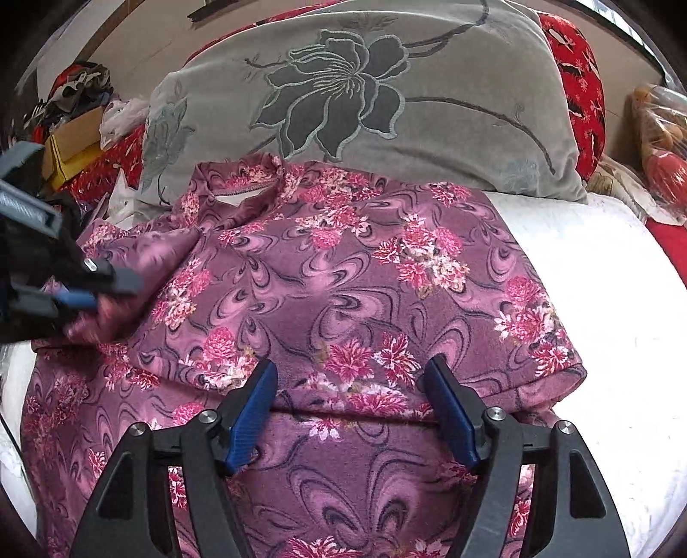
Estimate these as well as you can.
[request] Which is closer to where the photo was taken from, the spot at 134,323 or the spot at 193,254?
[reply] spot at 134,323
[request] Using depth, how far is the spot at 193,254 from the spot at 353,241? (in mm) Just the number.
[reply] 130
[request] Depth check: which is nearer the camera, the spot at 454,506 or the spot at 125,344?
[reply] spot at 454,506
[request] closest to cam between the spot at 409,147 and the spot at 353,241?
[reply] spot at 353,241
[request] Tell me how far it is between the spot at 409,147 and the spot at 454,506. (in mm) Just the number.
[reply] 265
